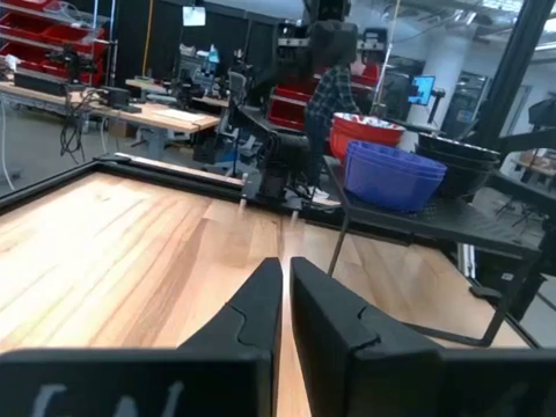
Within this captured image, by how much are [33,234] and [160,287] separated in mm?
194

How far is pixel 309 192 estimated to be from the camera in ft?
2.66

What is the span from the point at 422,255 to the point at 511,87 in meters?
0.33

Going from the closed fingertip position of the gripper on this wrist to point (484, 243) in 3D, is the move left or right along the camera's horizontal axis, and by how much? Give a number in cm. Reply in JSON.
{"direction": "right", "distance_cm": 22.3}

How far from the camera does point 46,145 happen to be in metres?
3.48

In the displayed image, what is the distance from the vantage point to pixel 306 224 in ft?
2.43

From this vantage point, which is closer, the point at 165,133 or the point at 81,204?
the point at 81,204

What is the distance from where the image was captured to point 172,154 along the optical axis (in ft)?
9.40

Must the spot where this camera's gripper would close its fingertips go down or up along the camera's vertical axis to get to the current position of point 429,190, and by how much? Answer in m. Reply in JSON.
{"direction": "up", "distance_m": 0.040}

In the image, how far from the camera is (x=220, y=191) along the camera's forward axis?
767 millimetres

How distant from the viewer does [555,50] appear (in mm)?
4018

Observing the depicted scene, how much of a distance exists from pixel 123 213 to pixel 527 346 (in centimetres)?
60.2

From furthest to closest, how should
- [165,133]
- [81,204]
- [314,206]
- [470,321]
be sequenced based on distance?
[165,133], [314,206], [81,204], [470,321]

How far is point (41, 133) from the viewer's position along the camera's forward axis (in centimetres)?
377.9

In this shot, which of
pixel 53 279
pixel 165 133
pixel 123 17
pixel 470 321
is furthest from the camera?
pixel 123 17

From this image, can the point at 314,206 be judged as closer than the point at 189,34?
Yes

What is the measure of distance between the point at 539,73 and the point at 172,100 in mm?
3864

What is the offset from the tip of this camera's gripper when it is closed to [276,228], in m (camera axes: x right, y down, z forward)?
(-0.008, 0.017, 0.573)

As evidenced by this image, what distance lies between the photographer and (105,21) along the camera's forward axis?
4.03 meters

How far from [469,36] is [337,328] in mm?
4484

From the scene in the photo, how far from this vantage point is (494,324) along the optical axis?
46.8cm

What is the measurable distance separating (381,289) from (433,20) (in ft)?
13.04

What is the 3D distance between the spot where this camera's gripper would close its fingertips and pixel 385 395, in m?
0.06

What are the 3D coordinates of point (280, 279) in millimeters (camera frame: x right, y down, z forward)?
(0, 17, 91)

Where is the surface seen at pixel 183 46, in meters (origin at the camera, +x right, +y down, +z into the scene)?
(-1.062, -1.805, 4.138)

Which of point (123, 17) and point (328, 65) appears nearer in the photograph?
point (328, 65)

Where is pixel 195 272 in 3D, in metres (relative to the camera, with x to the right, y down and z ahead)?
(-0.106, 0.082, 0.471)
